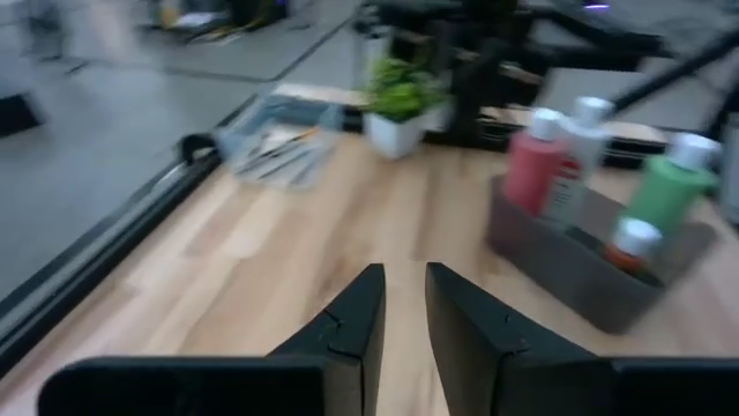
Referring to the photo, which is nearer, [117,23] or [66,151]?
[66,151]

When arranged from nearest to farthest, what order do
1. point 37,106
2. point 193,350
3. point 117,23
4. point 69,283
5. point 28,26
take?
point 193,350, point 69,283, point 37,106, point 28,26, point 117,23

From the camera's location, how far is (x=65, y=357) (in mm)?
337

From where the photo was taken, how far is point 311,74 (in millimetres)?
3280

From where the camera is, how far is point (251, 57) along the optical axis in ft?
11.879

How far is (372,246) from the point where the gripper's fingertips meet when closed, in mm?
347

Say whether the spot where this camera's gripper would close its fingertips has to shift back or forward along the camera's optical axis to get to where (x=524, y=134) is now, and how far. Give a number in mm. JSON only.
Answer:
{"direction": "forward", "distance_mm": 275}

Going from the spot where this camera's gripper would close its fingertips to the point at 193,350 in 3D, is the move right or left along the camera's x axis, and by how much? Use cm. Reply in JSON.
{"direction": "left", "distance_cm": 17.7}

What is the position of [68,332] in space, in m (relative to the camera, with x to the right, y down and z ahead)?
(-0.293, 0.116, 0.357)

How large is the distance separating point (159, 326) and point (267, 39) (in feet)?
14.056

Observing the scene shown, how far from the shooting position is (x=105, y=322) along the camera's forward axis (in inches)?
14.38

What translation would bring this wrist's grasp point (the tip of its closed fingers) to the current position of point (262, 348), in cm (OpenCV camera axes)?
(-11.3, 10.9, 24.0)

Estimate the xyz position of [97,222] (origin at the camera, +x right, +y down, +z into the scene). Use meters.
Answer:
(-1.330, 0.053, 1.788)

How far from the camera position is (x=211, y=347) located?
34.9 cm

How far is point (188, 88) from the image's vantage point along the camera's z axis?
303.8 centimetres

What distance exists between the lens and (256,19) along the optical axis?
4.165m

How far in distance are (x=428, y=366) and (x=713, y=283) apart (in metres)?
0.348

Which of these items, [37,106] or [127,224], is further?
[37,106]

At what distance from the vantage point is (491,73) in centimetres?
41.2

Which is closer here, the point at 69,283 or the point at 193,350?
the point at 193,350

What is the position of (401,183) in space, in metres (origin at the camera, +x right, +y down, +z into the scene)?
(0.043, -0.042, 0.563)

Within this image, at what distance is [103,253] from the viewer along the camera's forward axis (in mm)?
417

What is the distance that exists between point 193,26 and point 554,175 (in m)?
4.428

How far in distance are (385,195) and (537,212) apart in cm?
20.8

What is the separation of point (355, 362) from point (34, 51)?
14.891ft

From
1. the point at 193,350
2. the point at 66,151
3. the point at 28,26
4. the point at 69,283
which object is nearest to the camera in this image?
the point at 193,350

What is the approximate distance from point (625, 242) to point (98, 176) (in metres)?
2.499
